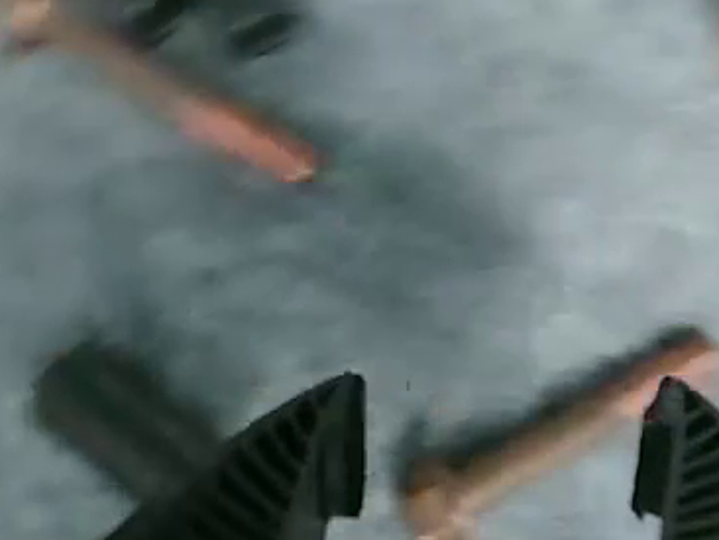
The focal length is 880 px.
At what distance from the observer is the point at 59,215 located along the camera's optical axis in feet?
0.603

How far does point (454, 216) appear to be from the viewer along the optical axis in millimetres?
186

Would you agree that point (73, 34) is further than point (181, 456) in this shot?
Yes

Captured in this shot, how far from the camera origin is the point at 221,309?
18.1 centimetres

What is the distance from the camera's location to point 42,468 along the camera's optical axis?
0.569ft

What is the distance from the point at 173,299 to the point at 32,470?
0.132ft

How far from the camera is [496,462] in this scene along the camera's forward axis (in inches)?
6.72

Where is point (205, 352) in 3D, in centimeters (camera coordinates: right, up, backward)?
(-3.0, -1.6, -17.9)

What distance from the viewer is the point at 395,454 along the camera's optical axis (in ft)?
0.576

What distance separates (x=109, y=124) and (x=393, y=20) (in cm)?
6.5

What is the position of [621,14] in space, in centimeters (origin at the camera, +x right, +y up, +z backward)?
(6.0, 5.9, -19.8)

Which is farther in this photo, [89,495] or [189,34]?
[189,34]

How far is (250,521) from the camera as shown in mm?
98

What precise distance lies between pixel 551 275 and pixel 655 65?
0.183ft

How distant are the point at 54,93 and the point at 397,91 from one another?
0.236 ft

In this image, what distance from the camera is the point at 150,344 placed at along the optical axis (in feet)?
0.586

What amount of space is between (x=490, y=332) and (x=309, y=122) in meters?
0.059

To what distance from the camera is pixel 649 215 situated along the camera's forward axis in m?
0.188

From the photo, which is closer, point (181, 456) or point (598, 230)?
point (181, 456)

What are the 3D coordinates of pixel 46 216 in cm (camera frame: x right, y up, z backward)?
(-6.3, 1.1, -18.4)

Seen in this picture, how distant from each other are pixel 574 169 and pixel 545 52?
0.028 m
